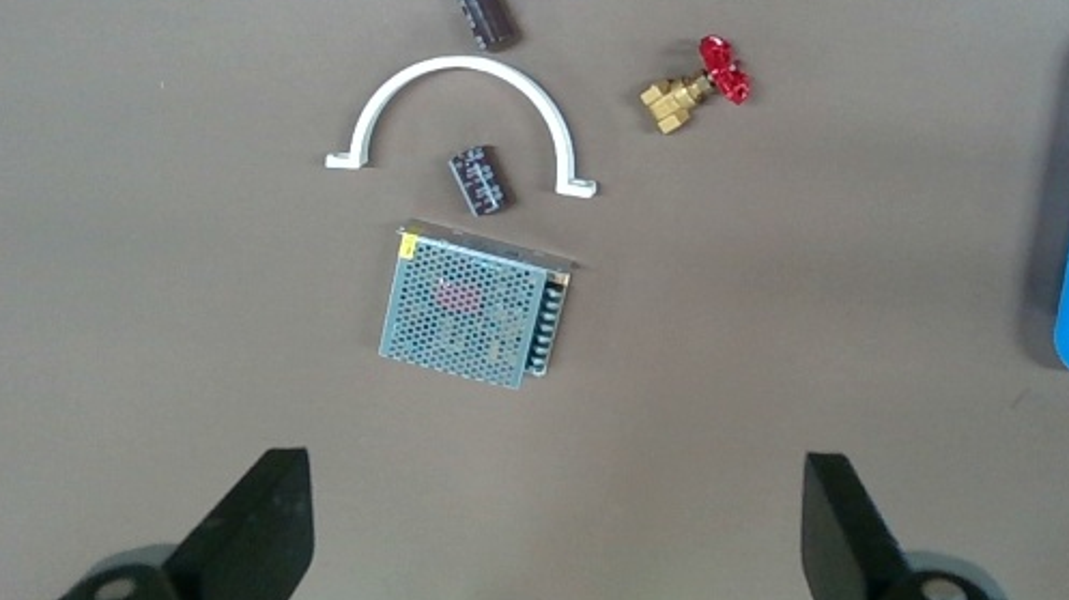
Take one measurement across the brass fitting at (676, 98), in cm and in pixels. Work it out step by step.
Real size: about 4.7 cm
Edges: (652, 113), (709, 79)
Size in pixels = sqrt((709 - 652)^2 + (113 - 79)^2) = 66 px
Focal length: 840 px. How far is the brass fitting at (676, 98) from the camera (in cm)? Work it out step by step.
Depth = focal length * real size / size in pixels = 840 * 4.7 / 66 = 59.8 cm
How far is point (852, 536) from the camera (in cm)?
12.0
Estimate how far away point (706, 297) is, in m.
0.645
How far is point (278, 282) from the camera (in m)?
0.657
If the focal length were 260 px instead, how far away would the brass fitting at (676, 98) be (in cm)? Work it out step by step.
Depth = focal length * real size / size in pixels = 260 * 4.7 / 66 = 18.5 cm
